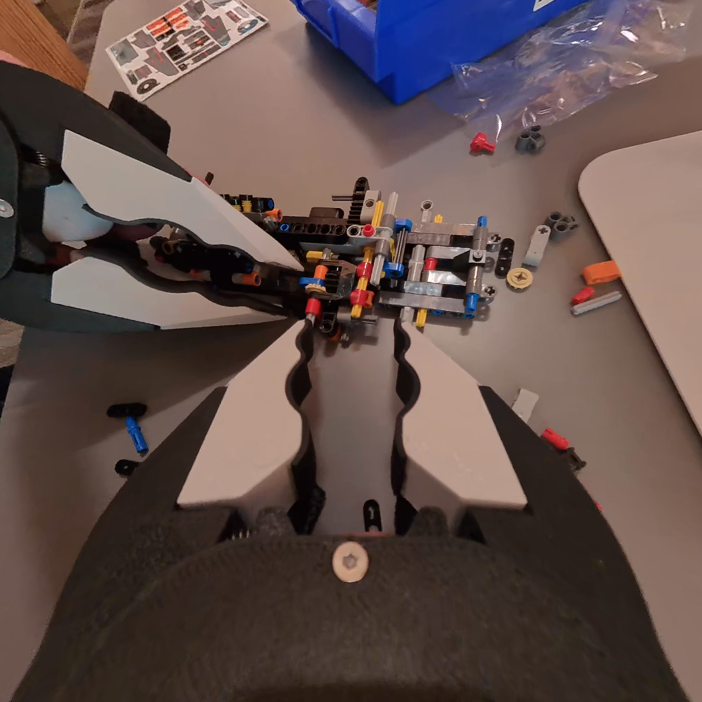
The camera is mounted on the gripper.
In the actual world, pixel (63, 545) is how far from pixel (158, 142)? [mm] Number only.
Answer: 212
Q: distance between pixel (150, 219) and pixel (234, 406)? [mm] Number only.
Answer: 100
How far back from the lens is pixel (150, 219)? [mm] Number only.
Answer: 130
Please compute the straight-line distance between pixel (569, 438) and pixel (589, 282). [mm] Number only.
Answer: 82
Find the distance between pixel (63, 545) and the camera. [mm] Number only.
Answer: 164
